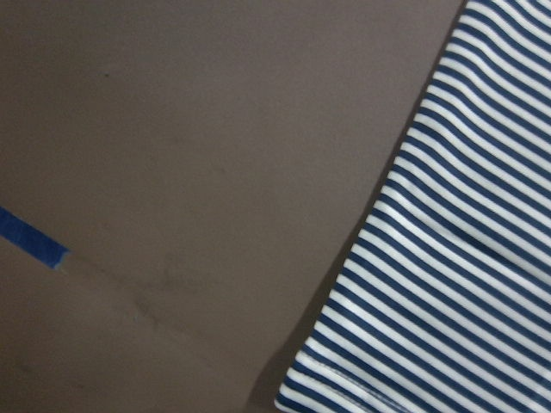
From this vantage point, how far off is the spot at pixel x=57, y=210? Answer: 0.165 m
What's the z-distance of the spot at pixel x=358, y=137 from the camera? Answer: 0.160 m
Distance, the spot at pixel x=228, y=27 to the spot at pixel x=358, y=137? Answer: 0.071 m
